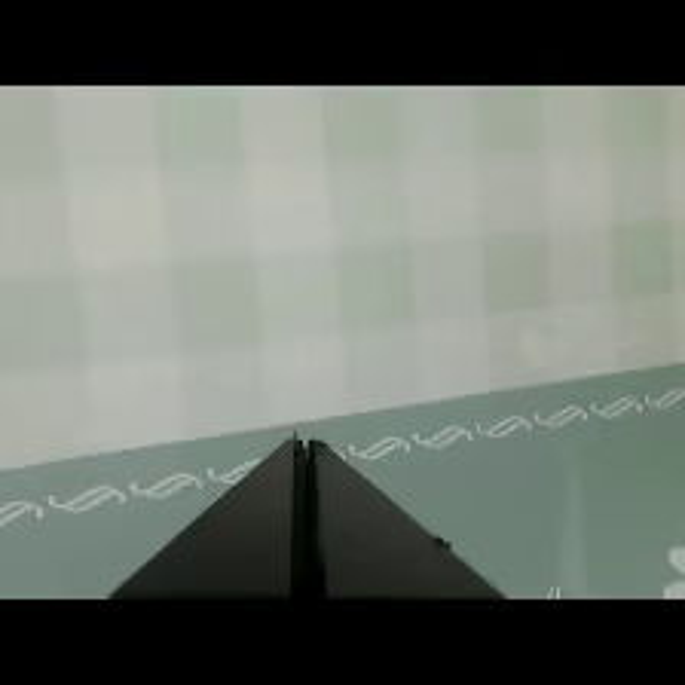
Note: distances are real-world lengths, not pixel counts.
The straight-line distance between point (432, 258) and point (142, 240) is 14cm.
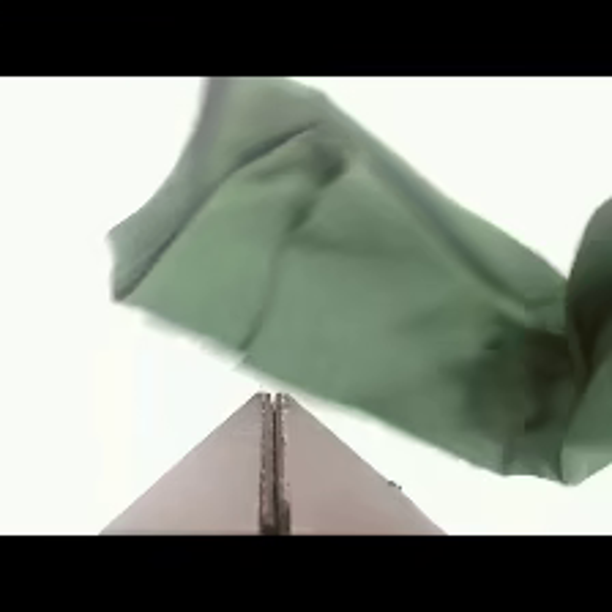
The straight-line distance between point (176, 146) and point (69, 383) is 14cm.
